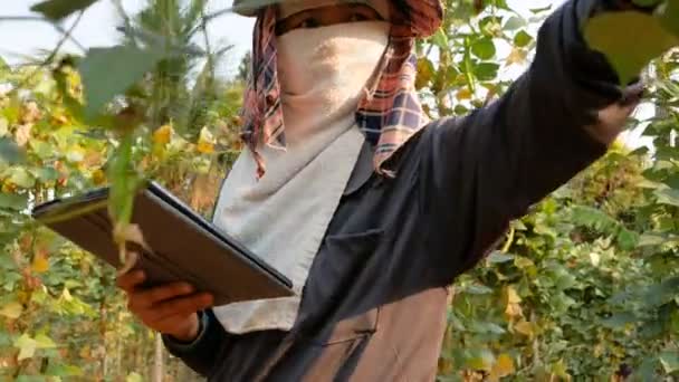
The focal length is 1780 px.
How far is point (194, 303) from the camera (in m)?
2.399
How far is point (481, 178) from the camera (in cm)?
217.1
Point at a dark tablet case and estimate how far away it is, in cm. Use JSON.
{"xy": [171, 246], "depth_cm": 215.1}
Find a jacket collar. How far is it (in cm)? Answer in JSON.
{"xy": [361, 169], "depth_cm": 246.8}
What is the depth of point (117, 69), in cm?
120.5
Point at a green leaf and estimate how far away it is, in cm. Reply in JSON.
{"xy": [628, 37], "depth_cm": 120.6}
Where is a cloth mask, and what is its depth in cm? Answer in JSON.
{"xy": [300, 164], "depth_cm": 251.1}
